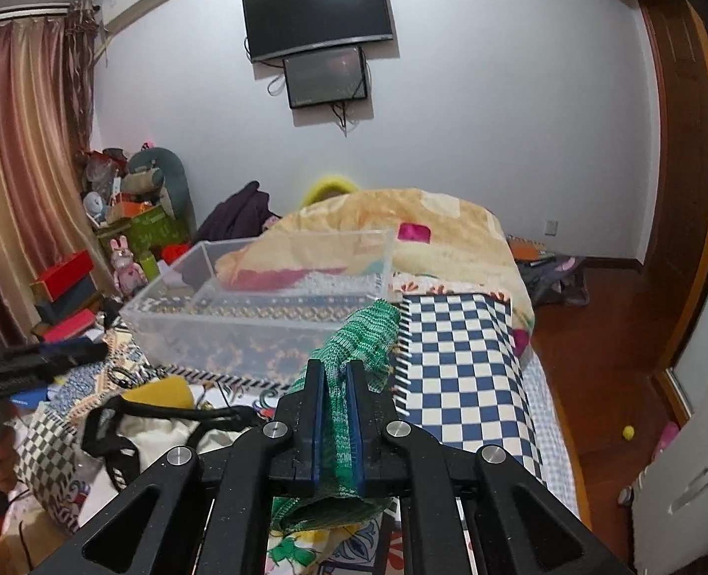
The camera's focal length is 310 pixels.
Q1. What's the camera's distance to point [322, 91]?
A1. About 4.2 feet

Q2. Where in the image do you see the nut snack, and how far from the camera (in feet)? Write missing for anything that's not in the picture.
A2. missing

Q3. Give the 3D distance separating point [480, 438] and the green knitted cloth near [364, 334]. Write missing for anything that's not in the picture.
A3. About 0.4 feet

